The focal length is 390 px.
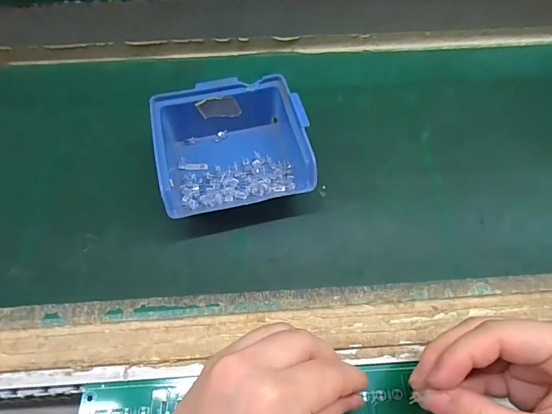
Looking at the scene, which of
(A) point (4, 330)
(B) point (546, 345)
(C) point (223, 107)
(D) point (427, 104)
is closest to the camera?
(B) point (546, 345)

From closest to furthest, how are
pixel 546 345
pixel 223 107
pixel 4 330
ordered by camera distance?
pixel 546 345 < pixel 4 330 < pixel 223 107

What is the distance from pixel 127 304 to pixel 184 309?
0.037 m

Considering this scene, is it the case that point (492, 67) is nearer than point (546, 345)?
No

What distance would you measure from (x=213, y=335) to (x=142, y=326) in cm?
4.6

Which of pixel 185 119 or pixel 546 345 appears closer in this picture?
pixel 546 345

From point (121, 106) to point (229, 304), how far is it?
0.210m

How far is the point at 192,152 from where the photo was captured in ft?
1.037

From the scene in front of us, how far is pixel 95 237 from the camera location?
0.283m

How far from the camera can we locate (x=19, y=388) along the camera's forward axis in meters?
0.240

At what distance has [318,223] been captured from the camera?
288 millimetres

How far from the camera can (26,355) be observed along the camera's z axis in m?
0.239

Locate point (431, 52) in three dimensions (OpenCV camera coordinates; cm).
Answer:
(14.8, -14.7, 37.1)

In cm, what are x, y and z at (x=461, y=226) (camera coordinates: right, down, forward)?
(13.6, 1.4, 28.5)

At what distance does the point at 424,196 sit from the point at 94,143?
277 mm

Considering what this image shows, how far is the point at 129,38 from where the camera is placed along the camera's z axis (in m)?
0.346

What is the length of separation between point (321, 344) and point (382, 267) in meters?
0.082

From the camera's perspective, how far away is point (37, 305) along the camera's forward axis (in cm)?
25.2

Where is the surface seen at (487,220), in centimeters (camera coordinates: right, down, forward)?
(15.7, 1.0, 28.8)

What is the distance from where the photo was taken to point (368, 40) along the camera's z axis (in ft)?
1.213

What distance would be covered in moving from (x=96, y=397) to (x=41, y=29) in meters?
0.305

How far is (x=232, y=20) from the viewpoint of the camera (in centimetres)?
34.1

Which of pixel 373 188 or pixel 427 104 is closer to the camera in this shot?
pixel 373 188
